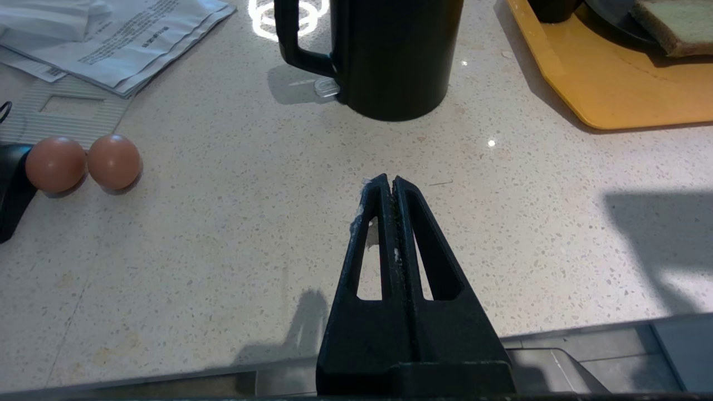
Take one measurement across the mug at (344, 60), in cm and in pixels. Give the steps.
Actual span ~ 16.8 cm
Endpoints: (284, 60), (452, 60)
Apparent span = 452 - 284 = 168 px
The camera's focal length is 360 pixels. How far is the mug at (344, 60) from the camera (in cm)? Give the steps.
Depth = focal length * actual span / apparent span = 360 * 16.8 / 168 = 36.0 cm
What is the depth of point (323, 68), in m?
0.369
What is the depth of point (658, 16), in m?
0.437
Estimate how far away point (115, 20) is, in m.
0.498
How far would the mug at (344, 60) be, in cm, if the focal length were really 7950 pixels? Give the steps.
Depth = focal length * actual span / apparent span = 7950 * 16.8 / 168 = 795.0 cm
